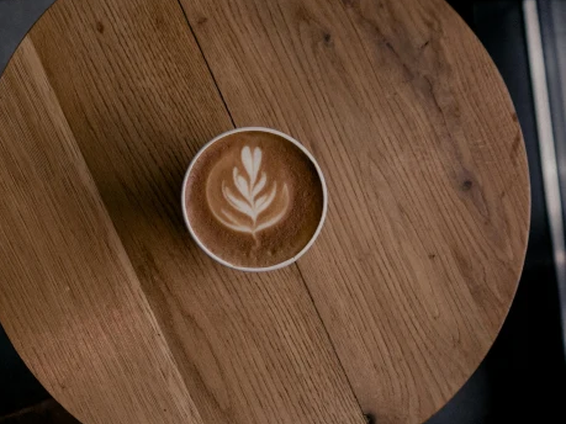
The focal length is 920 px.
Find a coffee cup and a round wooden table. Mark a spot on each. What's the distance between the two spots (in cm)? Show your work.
Coffee cup: at (254, 199), depth ≈ 63.4 cm
Round wooden table: at (191, 308), depth ≈ 65.6 cm
Offset across the image ≈ 9.0 cm
Depth offset = 65.6 - 63.4 = 2.2 cm
Straight-line distance = sqrt(offset across the image^2 + depth offset^2) = sqrt(9.0^2 + 2.2^2) = 9.3 cm
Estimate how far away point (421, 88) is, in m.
0.678
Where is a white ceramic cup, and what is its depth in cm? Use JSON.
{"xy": [280, 263], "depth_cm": 63.1}
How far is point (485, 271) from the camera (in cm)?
67.7
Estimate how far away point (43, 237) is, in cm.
65.1
